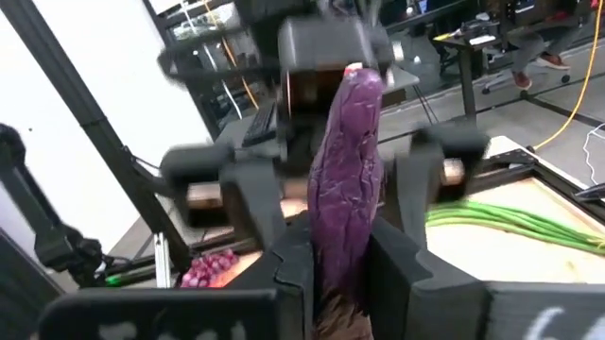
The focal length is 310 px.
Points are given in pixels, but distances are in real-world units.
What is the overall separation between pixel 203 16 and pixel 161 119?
1177 mm

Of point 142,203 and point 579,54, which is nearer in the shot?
point 142,203

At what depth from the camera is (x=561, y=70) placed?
3012 mm

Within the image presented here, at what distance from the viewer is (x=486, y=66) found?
10.506 feet

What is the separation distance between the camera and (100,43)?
8.856 feet

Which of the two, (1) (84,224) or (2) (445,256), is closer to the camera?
(2) (445,256)

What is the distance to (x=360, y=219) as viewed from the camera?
0.08 m

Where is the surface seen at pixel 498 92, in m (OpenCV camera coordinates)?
(1.991, -0.822, 3.172)

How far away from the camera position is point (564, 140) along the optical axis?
2118 mm

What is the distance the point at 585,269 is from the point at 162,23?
3.87 m

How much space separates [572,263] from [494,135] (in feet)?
7.99

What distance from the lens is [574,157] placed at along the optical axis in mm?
1926

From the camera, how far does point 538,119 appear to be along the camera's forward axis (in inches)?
97.60

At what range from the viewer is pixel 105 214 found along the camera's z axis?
2.75 m

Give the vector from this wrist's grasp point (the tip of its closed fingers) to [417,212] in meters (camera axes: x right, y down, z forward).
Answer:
(0.043, 0.002, 0.040)

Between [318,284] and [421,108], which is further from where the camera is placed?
[421,108]

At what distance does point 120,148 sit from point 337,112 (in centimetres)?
59.7

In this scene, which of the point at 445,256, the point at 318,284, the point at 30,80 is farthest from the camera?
the point at 30,80

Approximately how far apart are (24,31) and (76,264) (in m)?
0.48

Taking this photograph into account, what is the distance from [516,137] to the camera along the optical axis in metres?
2.35

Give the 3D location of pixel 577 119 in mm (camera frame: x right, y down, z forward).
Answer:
(2037, -387, 2292)

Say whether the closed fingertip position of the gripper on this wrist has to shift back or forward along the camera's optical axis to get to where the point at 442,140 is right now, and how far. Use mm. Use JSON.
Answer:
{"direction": "forward", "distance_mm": 81}

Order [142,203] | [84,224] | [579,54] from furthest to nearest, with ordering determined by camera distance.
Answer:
1. [579,54]
2. [84,224]
3. [142,203]

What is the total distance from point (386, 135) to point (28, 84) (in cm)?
306.0

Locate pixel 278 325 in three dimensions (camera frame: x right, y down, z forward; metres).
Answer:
(-0.004, 0.019, 0.037)

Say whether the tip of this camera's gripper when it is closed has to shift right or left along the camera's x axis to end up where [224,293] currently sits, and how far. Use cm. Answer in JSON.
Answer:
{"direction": "left", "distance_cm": 2.0}

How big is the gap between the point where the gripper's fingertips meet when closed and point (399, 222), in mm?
45
